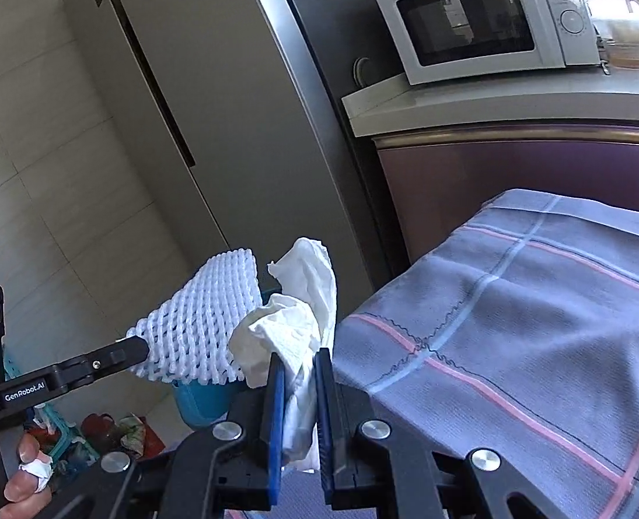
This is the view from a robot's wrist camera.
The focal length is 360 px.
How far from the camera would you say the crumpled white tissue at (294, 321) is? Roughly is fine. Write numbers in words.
thirteen centimetres
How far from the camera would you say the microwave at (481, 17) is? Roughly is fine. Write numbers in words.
fifty-five centimetres
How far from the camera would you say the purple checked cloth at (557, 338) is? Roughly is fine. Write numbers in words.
nineteen centimetres
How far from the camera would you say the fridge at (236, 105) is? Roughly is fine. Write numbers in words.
seventy-one centimetres
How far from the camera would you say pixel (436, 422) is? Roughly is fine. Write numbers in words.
eighteen centimetres
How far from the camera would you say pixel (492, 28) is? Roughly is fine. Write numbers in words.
fifty-five centimetres
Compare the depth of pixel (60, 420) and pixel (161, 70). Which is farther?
pixel (60, 420)
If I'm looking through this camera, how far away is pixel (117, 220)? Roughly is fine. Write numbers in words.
one hundred twenty-four centimetres
